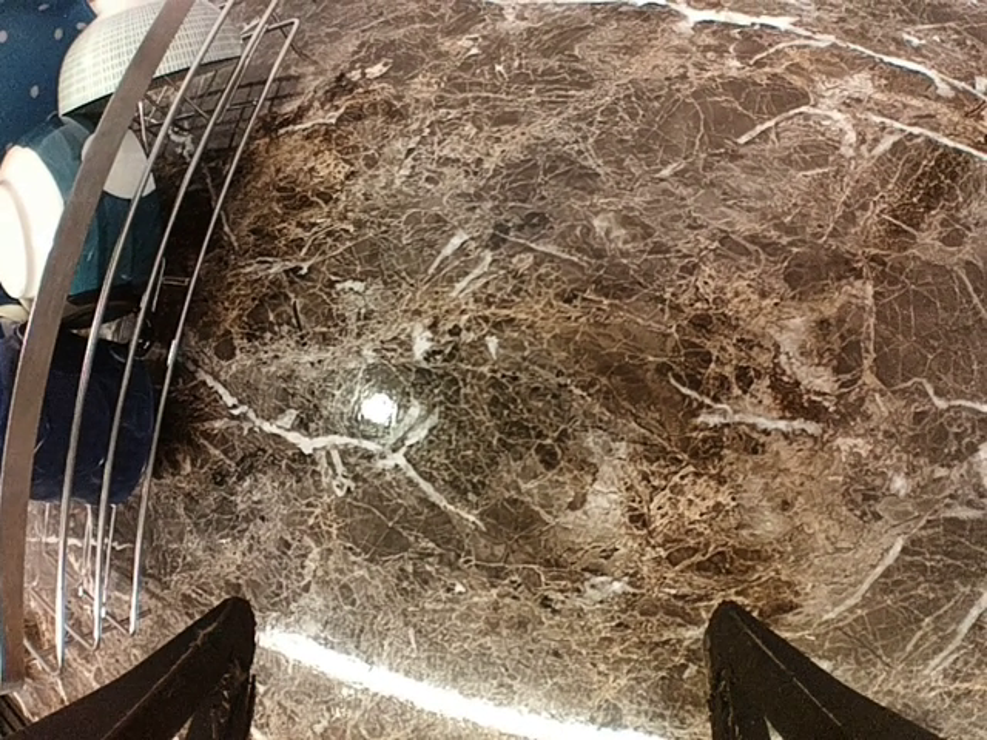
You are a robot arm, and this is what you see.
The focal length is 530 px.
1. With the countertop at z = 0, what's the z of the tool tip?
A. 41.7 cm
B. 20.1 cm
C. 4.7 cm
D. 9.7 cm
D.
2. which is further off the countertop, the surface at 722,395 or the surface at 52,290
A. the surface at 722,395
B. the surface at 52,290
B.
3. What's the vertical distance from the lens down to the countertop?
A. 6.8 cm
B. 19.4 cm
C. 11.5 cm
B.
